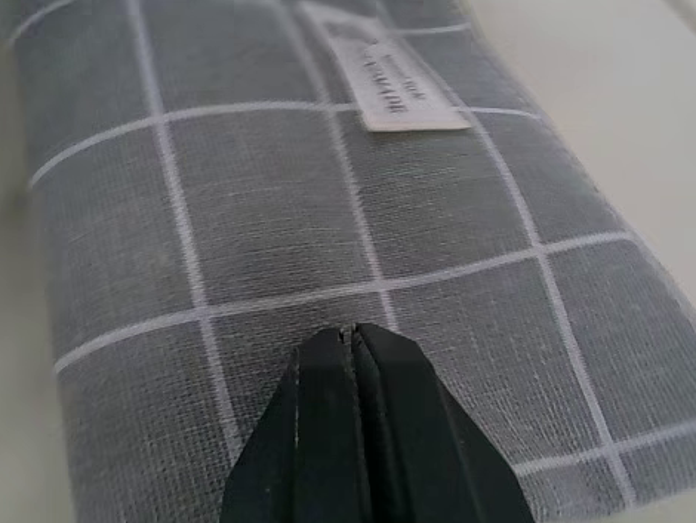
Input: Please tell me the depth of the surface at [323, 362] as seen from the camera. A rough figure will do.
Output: Around 8 centimeters.
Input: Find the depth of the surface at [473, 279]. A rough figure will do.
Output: Around 11 centimeters.
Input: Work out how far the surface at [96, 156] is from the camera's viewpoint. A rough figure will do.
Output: Around 11 centimeters.
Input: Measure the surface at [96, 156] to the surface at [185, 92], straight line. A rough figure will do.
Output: Around 2 centimeters.
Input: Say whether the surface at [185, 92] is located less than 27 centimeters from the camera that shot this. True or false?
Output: True.
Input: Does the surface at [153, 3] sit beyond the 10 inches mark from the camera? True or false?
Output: False.
